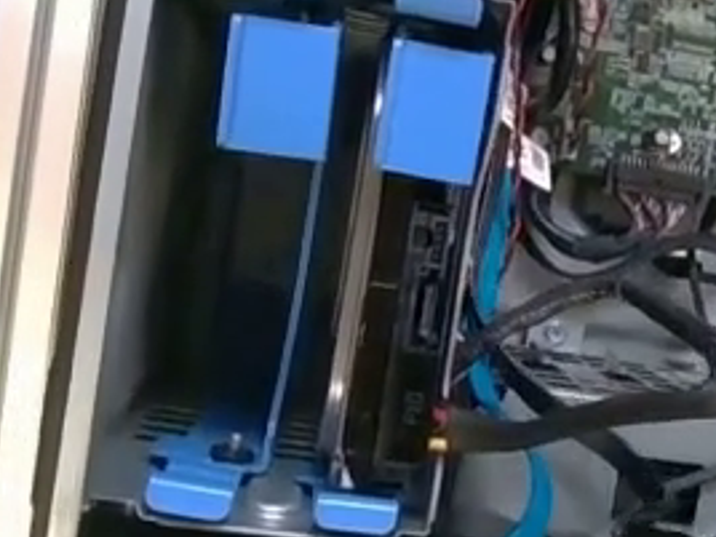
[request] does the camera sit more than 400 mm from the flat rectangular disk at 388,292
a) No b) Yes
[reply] a
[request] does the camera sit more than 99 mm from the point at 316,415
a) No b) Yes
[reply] b
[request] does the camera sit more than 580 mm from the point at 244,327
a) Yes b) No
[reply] b
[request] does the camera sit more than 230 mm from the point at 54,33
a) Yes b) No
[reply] a
